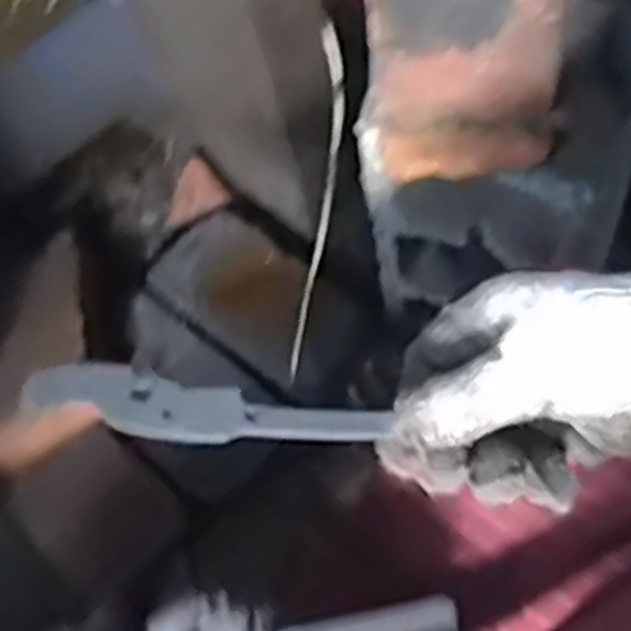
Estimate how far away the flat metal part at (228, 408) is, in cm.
36.9
